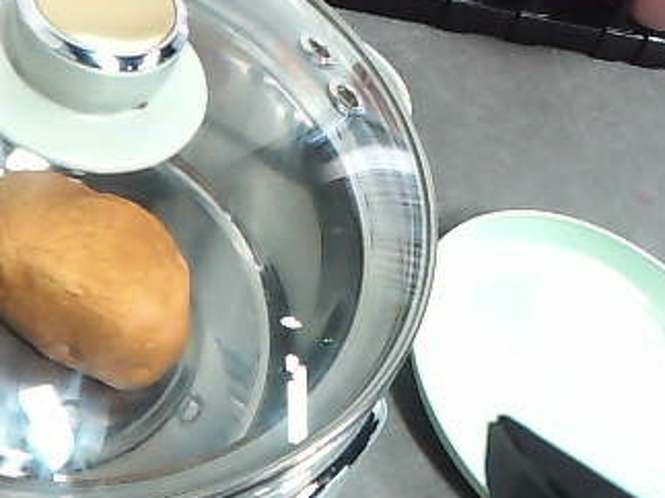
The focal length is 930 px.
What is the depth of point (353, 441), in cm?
26.9
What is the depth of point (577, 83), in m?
0.660
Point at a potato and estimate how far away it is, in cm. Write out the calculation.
Pixel: (79, 268)
Edges: (44, 350), (113, 196)
Apparent size = √((113 - 44)² + (350 - 196)²) = 169 px
Real size ≈ 6.0 cm
Distance = focal length · real size / apparent size = 930 · 6.0 / 169 = 33.0 cm
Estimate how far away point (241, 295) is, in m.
0.398
